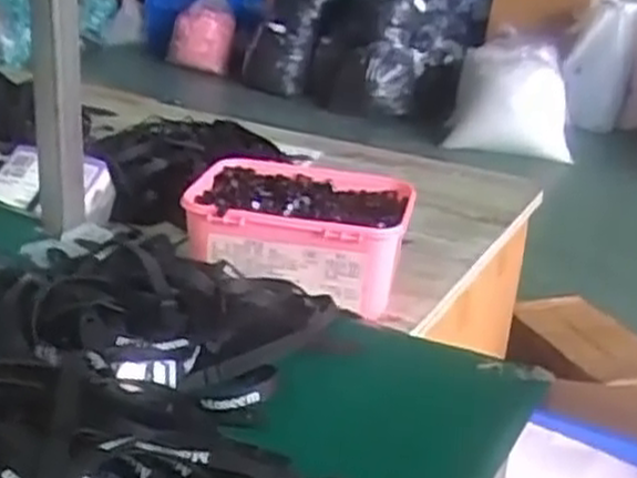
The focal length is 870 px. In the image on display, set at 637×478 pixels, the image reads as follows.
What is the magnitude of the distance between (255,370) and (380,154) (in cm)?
80.5

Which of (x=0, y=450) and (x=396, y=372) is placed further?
(x=396, y=372)

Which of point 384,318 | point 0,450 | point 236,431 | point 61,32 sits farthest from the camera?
point 384,318

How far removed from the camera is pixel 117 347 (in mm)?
581

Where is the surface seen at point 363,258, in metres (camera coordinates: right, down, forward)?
(0.042, 0.018, 0.803)

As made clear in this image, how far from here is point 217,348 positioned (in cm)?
63.7

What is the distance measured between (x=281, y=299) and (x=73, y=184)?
257 mm

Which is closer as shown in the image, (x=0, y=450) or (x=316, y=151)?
(x=0, y=450)

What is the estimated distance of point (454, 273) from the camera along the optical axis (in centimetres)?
95.2

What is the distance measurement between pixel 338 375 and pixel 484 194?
0.69m

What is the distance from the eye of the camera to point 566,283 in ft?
8.36

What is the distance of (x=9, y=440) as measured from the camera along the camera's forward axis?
41.2cm

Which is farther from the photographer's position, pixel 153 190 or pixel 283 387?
pixel 153 190

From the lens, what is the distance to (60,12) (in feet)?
2.52

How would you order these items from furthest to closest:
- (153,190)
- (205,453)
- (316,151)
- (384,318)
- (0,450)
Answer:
1. (316,151)
2. (153,190)
3. (384,318)
4. (205,453)
5. (0,450)

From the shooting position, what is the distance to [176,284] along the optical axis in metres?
0.66

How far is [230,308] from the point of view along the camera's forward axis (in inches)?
26.98

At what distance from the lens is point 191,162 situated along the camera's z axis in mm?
1156

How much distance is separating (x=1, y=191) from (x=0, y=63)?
51.7 centimetres

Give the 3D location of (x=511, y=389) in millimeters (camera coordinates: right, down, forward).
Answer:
(136, 106, 617)

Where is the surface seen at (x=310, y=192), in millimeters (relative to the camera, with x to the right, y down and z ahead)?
(-8, -49, 920)

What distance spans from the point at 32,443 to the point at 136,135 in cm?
82.6

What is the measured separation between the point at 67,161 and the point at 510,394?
18.28 inches
